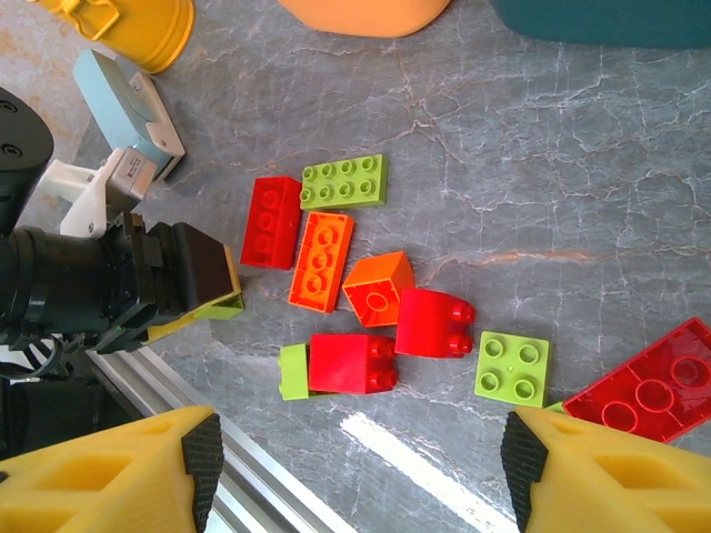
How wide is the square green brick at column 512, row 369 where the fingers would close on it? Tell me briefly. Just about 1.2 inches.
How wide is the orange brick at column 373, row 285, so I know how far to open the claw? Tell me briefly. 1.5 inches or so.
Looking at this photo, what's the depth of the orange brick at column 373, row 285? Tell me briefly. Depth: 9.5 inches.
